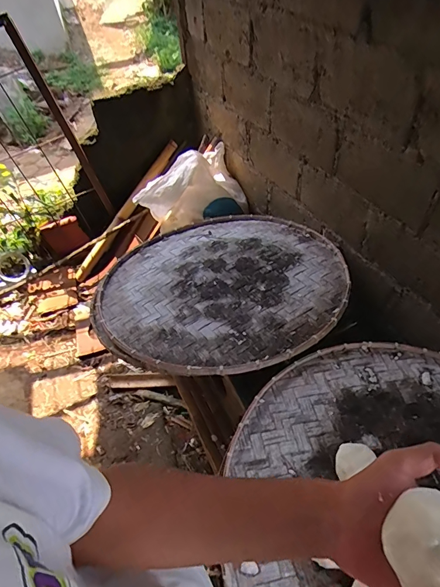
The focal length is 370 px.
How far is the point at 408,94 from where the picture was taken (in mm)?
768

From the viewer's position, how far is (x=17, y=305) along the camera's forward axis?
5.673ft

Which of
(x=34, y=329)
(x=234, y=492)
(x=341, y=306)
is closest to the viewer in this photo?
(x=234, y=492)

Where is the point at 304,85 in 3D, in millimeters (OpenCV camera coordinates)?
(231, -566, 1013)

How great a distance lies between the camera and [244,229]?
124.4cm

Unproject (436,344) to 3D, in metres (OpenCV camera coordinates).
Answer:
(0.587, 0.137, 1.008)

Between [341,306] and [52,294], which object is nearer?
[341,306]

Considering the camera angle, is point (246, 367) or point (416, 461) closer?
point (416, 461)

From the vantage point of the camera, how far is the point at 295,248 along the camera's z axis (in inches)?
44.56

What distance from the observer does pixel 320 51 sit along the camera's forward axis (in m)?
0.905

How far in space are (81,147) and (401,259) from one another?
135.6 centimetres

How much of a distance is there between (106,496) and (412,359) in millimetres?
749

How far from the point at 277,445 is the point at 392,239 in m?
0.617

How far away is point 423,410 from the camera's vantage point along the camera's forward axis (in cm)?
77.2

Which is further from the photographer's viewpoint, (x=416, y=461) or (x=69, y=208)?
(x=69, y=208)

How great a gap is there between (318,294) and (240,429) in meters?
0.418

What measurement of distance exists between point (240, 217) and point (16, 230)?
111.7 centimetres

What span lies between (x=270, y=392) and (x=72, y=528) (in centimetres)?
54.9

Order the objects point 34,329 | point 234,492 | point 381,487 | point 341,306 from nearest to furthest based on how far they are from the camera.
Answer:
point 381,487 → point 234,492 → point 341,306 → point 34,329

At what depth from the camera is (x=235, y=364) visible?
846mm

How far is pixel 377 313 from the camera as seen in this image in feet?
3.800

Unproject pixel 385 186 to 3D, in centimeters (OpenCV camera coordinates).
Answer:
(41.7, -26.8, 93.3)

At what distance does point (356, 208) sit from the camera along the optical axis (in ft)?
3.482
